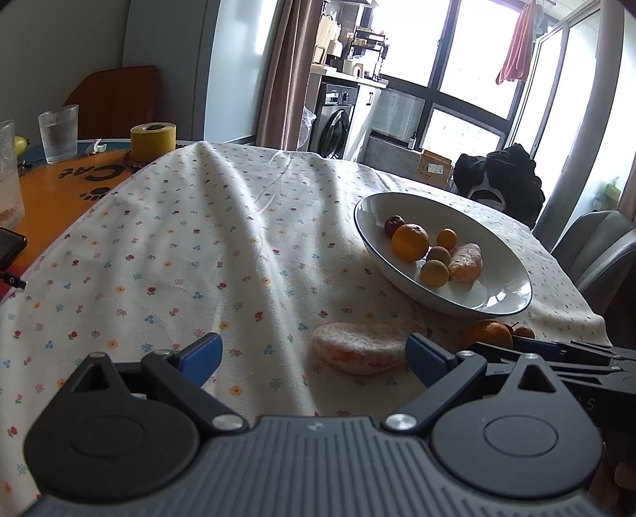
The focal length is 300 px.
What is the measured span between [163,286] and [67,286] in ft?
0.291

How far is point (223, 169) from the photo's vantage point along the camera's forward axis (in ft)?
1.213

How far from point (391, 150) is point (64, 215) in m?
2.756

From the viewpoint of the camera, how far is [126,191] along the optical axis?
28.8cm

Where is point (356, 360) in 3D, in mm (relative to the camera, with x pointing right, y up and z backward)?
(26, -58, -173)

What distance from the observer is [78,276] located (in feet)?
0.610

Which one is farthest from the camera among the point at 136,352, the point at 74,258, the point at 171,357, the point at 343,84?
the point at 343,84

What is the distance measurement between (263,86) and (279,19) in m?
0.307

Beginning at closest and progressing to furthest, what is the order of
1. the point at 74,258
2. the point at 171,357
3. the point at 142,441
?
the point at 142,441 → the point at 171,357 → the point at 74,258

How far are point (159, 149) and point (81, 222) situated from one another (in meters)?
0.210

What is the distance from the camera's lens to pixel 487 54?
69.43 inches

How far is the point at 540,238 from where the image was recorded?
1.077 metres

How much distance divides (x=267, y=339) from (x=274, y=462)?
0.138m

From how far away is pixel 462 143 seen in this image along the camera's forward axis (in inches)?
94.66

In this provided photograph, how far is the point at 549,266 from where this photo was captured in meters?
0.388

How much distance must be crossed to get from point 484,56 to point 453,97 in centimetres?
53.6

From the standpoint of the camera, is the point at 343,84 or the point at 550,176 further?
the point at 343,84

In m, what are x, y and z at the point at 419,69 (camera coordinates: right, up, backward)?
(0.981, 1.826, -2.199)

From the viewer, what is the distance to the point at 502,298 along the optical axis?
0.256 metres

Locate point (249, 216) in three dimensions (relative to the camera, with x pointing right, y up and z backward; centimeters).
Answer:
(-6.4, 4.8, -28.4)

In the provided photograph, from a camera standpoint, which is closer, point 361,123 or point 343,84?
point 343,84

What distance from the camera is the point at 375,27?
6.934 ft

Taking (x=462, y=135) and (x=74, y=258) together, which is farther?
(x=462, y=135)
